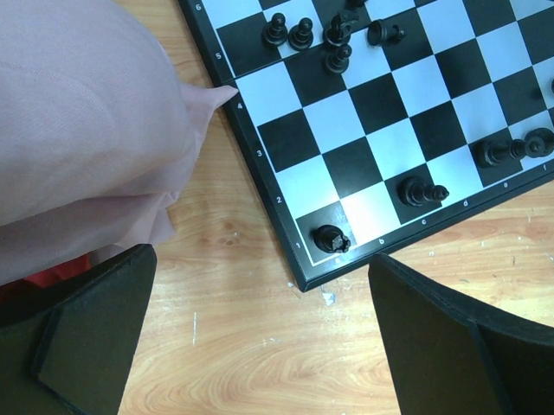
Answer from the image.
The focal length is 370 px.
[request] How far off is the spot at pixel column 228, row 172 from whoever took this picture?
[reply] 24.9 cm
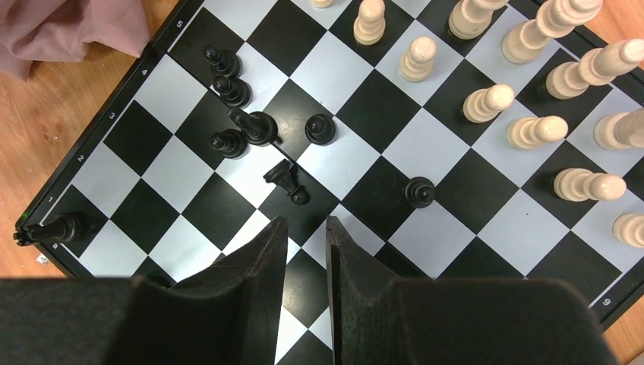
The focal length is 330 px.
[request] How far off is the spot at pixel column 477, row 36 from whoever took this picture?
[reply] 16.0 cm
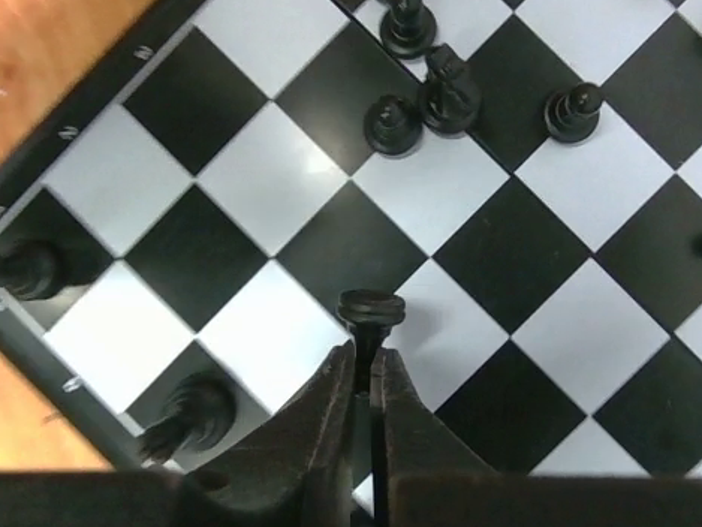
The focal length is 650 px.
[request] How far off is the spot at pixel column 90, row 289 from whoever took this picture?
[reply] 19.2 cm
